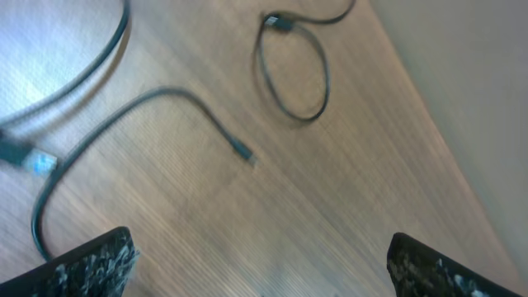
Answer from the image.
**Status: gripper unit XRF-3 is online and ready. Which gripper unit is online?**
Gripper unit XRF-3 is online.

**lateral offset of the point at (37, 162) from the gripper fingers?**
left 13.5 cm

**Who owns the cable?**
Can't tell from the photo.

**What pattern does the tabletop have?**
It has a streaky wood-grain pattern.

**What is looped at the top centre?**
A thin black cable.

